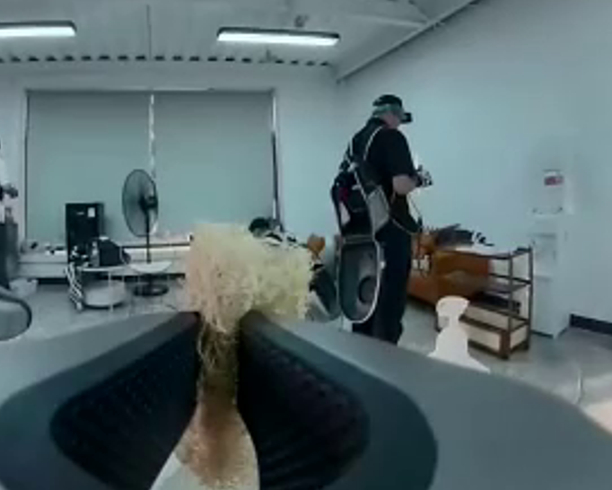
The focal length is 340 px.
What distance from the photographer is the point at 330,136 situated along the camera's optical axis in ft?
14.817

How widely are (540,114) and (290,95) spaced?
2.949 m

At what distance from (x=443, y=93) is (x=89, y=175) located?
400.6 centimetres

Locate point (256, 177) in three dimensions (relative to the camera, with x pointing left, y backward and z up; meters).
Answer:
(0.629, -4.341, 0.864)

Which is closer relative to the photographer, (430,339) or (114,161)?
(430,339)

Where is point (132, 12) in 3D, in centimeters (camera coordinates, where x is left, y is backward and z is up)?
(147.5, -223.0, 199.5)

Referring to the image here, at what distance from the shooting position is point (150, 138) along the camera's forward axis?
3.706 m

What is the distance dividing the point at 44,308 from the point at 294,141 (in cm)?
350.9

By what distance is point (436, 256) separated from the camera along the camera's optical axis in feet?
8.756

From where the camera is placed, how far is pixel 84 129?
11.013 ft

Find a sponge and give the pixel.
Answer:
(231,274)

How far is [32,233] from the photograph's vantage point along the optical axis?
10.973 ft

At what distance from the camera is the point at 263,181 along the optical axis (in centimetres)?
439.1

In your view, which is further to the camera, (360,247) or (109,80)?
(109,80)

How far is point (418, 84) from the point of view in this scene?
10.537 feet

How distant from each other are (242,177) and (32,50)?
3.028 m

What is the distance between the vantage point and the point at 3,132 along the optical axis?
113.05 inches
